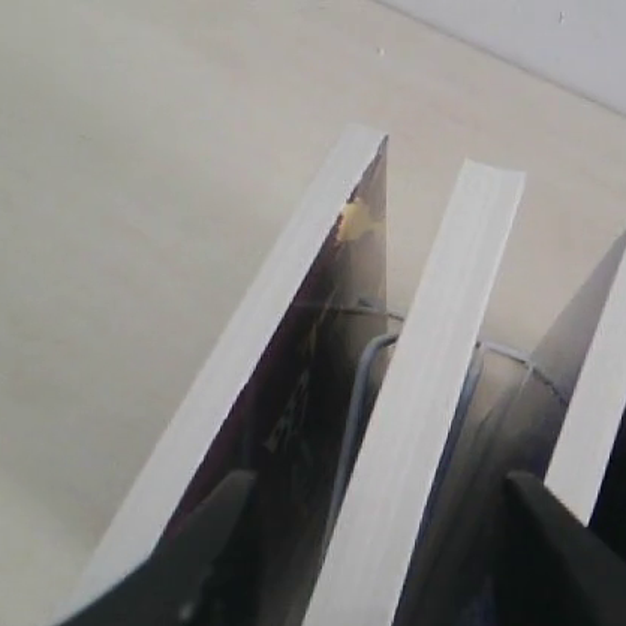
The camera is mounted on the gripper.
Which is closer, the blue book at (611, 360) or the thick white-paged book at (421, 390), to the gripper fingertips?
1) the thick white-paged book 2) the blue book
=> 1
